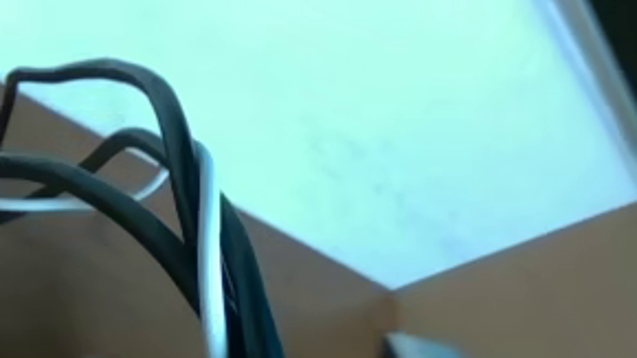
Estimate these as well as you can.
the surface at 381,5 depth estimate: 54.9 cm.
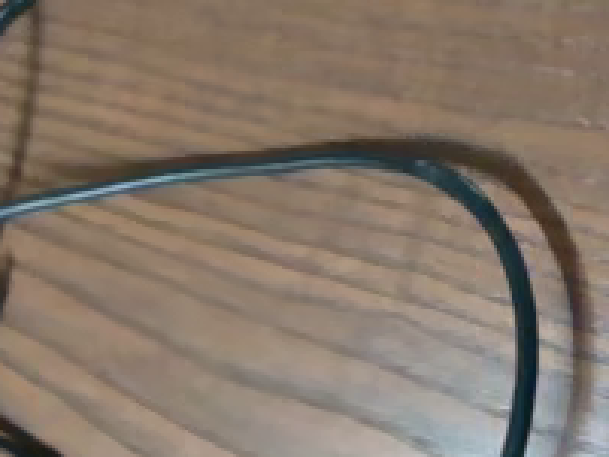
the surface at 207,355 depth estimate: 26.2 cm.
